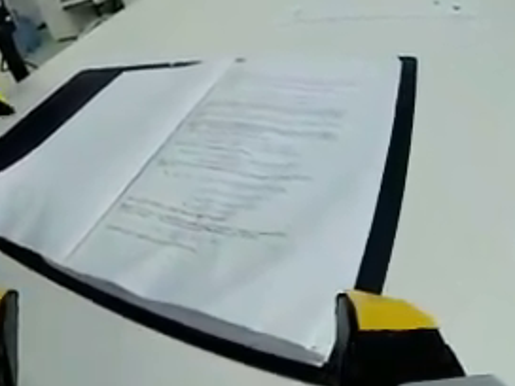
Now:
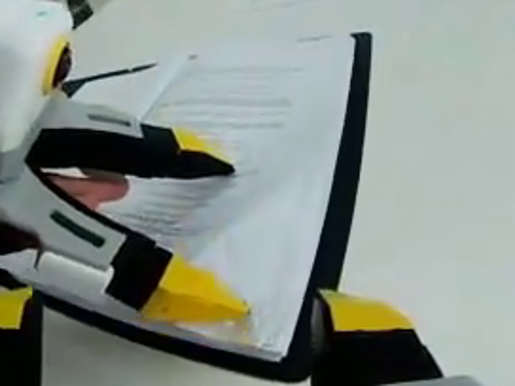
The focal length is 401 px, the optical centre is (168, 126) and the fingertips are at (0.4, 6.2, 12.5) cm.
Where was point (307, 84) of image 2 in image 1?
[356, 99]
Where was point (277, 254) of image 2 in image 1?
[322, 258]
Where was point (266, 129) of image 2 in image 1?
[315, 138]
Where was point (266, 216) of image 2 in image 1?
[313, 221]
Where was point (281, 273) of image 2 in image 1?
[325, 278]
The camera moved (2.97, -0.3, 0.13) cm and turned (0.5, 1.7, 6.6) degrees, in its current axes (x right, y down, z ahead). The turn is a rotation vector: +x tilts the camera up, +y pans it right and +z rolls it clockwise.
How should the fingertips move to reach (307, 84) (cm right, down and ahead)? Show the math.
Same point in image 1: (356, 99)
Lens distortion: too large to triangulate
Estimated depth ≈ 31.5 cm
Right of the camera ≈ 11.4 cm
Down from the camera ≈ -3.5 cm
Offset = (right, down, depth) - fingertips = (11.4, -3.5, 31.5) - (0.4, 6.2, 12.5) = (11.0, -9.7, 19.0) cm
Would the fingertips close on that exact spot? no
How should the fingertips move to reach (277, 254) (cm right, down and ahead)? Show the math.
Same point in image 1: (322, 258)
Lens distortion: too large to triangulate
Estimated depth ≈ 19.5 cm
Right of the camera ≈ 5.6 cm
Down from the camera ≈ 6.7 cm
Offset = (right, down, depth) - fingertips = (5.6, 6.7, 19.5) - (0.4, 6.2, 12.5) = (5.2, 0.5, 7.0) cm
Would the fingertips close on that exact spot? no
